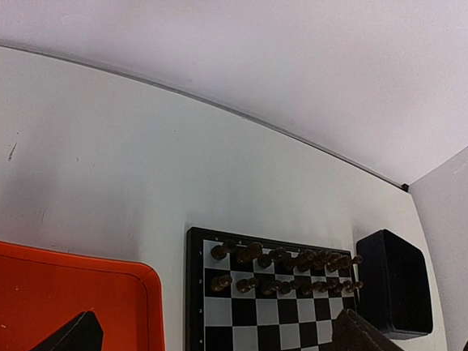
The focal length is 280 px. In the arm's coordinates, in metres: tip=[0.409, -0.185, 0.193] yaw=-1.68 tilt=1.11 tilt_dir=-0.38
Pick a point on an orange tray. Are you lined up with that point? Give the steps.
Orange tray: pixel (62, 276)
Where the gripper would land, going straight down: (123, 340)
Offset right in the picture ≈ -0.067 m
Offset up in the picture ≈ 0.051 m
Picture right, in the arm's axes = (cos(yaw), sin(yaw)) = (cos(-1.68), sin(-1.68)) = (-0.109, -0.994)
Picture up, in the arm's axes = (-sin(yaw), cos(yaw)) = (0.994, -0.109)
Move = offset right × picture right + offset up × picture up = -0.067 × (-0.109, -0.994) + 0.051 × (0.994, -0.109) = (0.058, 0.061) m
Target = tip + move = (0.409, -0.185) + (0.058, 0.061) = (0.467, -0.124) m
Distance to move = √(0.058² + 0.061²) = 0.084 m
Lined up (within 0.02 m)? 0.084 ≥ 0.02, so no
